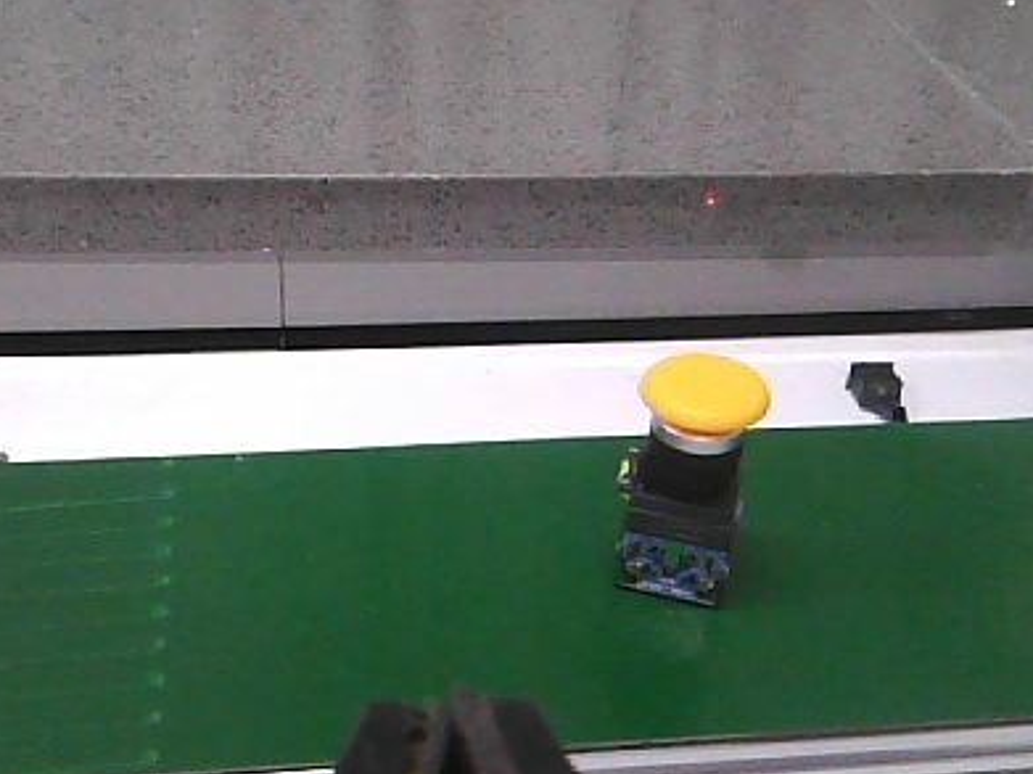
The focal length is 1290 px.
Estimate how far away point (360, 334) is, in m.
0.663
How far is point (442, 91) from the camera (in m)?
0.685
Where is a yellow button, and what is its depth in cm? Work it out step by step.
Location: (704, 394)
Edges: (643, 393), (770, 393)
Size in the image = 770 - 643 = 127 px
Actual size: about 3.8 cm
Distance from the camera = focal length * actual size / size in the image = 1290 * 3.8 / 127 = 38.6 cm
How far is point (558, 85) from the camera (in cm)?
69.5
